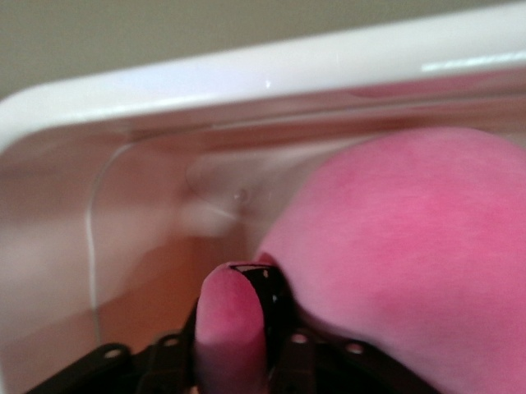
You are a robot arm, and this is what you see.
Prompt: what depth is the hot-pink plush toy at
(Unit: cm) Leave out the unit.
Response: 11.7

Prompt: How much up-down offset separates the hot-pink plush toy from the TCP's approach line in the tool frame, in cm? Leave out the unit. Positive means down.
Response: -4.7

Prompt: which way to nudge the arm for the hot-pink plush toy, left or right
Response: right

